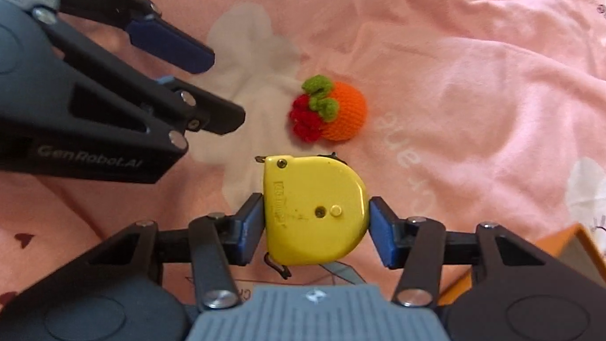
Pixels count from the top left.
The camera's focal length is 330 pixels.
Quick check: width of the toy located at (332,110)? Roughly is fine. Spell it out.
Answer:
five centimetres
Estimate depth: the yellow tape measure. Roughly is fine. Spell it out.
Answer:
fourteen centimetres
